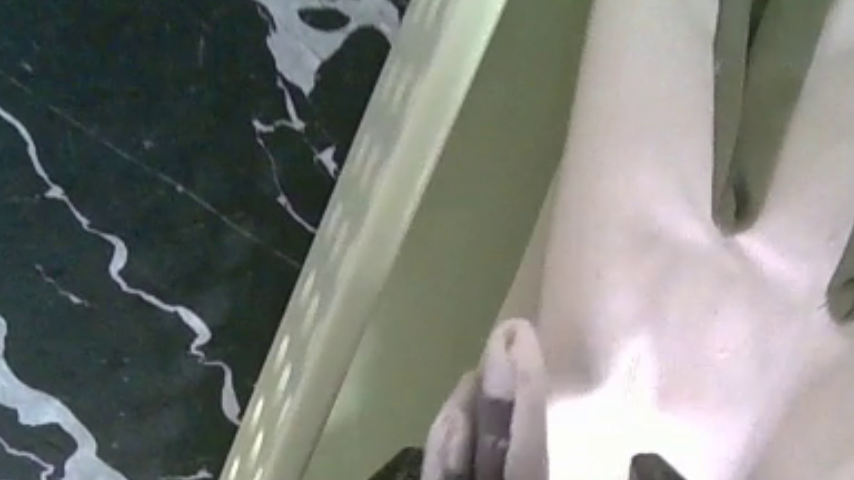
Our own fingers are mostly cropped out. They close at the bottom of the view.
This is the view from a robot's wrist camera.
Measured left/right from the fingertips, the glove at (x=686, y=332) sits 3 centimetres to the right.
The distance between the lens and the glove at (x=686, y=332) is 19 centimetres.
